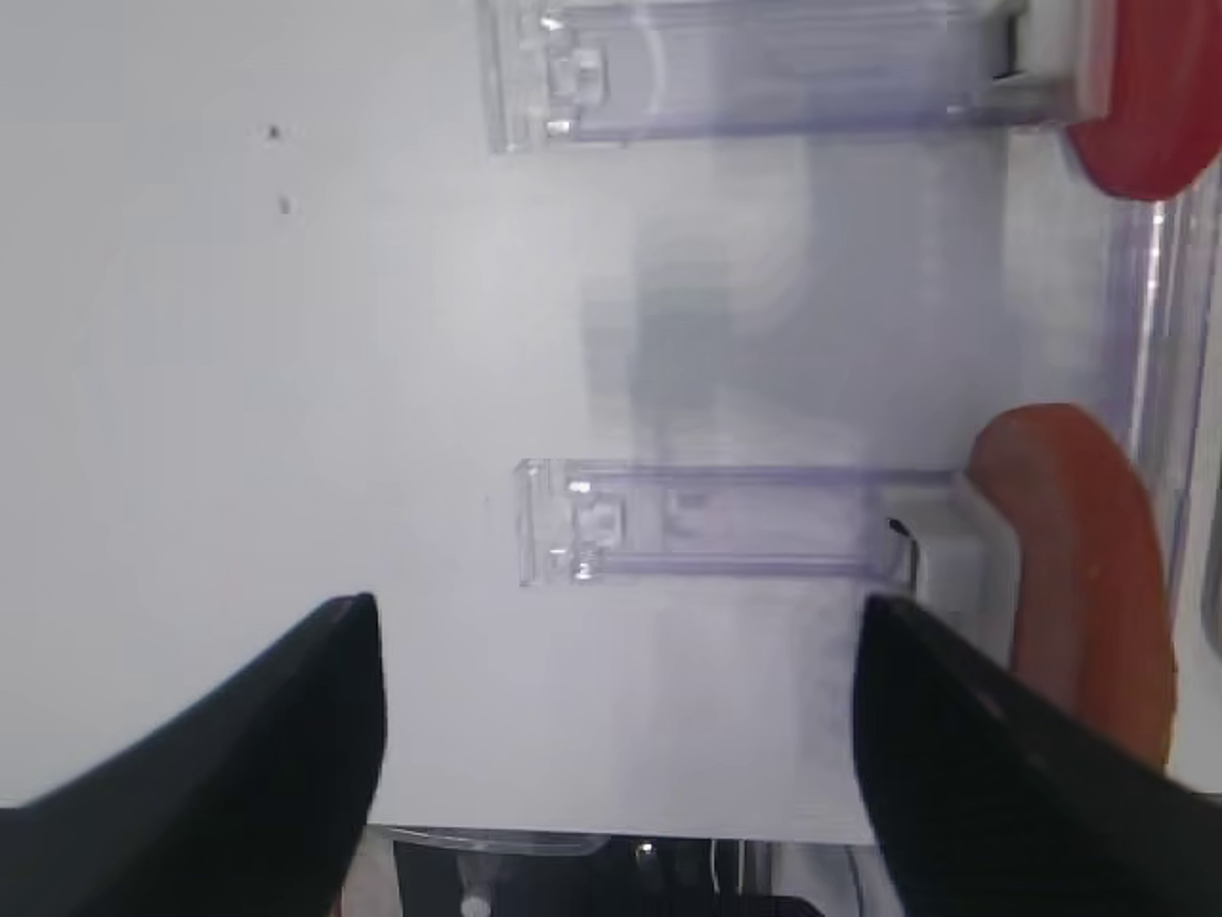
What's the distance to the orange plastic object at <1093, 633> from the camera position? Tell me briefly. About 7.2 in.
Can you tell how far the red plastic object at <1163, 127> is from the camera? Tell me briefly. That's 7.4 in.
